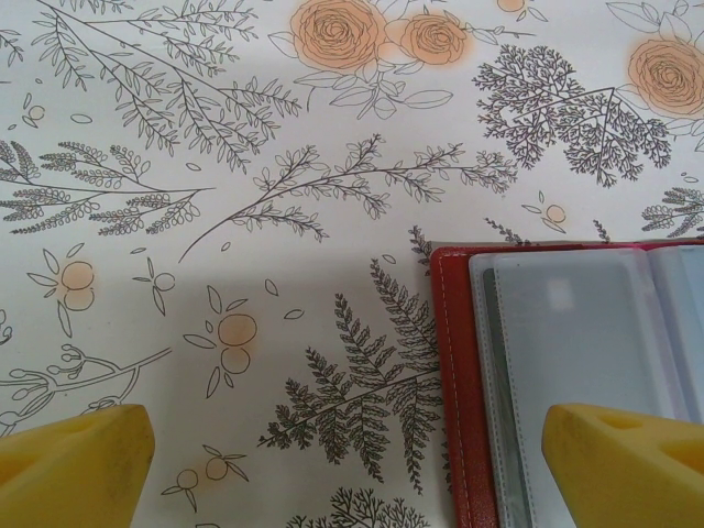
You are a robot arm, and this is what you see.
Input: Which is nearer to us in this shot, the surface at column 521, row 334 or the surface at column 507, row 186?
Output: the surface at column 521, row 334
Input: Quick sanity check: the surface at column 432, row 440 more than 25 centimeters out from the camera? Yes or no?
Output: no
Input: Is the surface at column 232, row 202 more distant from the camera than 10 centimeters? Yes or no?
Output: yes
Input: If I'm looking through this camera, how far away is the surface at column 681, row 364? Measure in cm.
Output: around 14.9 centimeters
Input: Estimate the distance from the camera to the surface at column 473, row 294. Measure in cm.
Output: around 14.6 centimeters
